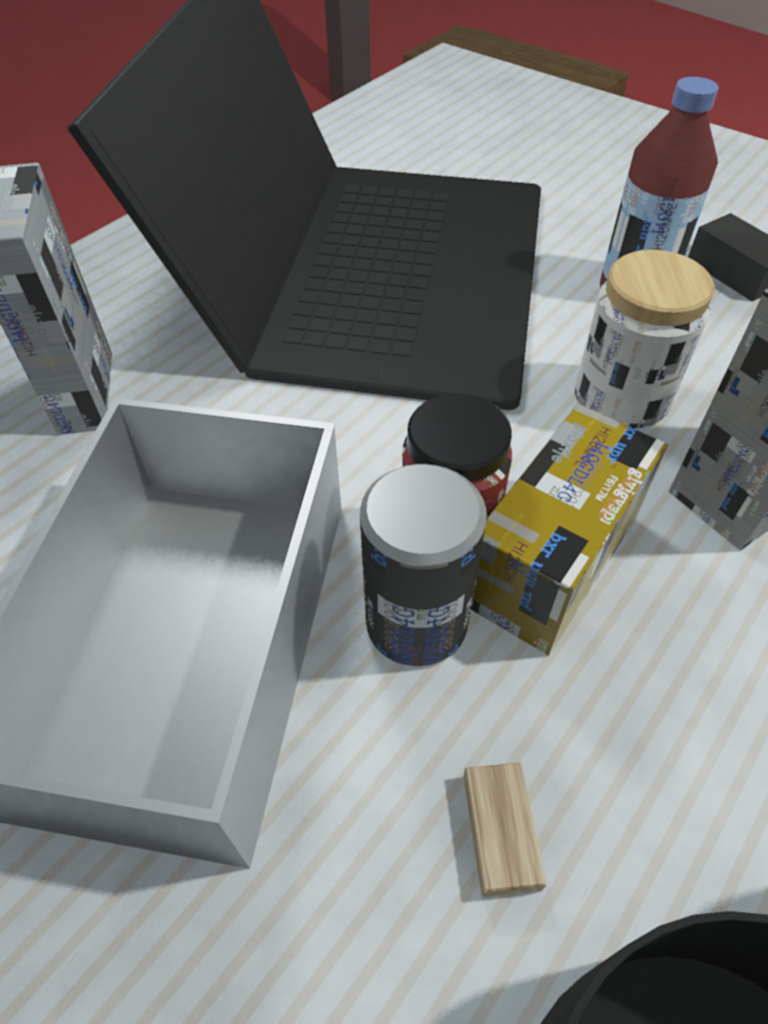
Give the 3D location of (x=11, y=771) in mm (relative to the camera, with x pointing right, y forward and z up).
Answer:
(-206, 405, -144)

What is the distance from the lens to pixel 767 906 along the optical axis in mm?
373

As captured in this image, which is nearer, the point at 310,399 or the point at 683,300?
the point at 683,300

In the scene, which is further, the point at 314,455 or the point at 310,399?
the point at 310,399

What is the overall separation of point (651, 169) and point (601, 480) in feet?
0.980

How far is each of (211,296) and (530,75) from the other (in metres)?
0.666

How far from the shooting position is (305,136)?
74.9cm

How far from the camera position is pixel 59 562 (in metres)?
0.426

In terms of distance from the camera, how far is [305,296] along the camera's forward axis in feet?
2.181

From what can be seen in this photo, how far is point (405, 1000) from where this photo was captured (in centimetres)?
35.0

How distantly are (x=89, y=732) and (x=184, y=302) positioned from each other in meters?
0.412

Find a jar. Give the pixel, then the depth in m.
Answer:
(643, 336), 0.503 m

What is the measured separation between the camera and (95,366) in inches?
22.68

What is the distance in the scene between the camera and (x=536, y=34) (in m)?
3.078

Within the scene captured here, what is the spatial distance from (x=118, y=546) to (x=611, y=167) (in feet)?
2.252

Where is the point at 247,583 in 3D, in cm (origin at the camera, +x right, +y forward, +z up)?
(-9.1, 49.0, -4.8)

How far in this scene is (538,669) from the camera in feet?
1.489

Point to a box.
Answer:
[562,525]

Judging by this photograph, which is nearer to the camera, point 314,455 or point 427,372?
point 314,455
